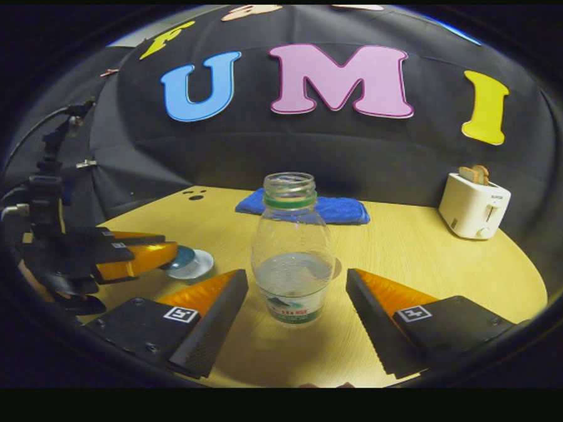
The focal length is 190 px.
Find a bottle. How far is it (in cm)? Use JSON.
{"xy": [291, 257], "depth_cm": 13.7}
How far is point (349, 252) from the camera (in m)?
0.35
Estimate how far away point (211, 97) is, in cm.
45.2
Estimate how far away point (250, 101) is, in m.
0.45
